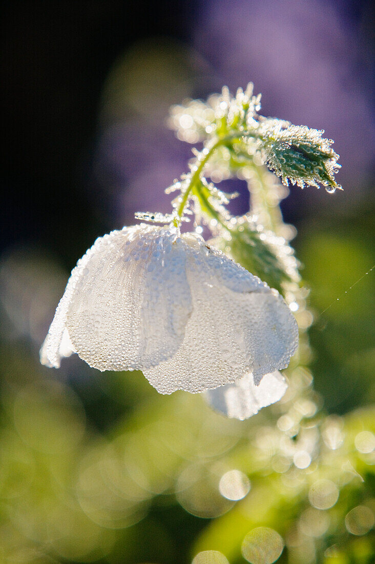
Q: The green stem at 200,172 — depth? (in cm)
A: 8 cm
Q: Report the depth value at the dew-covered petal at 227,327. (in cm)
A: 7 cm
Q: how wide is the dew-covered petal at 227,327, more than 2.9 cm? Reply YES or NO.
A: NO
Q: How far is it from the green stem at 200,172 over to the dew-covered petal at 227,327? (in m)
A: 0.02 m
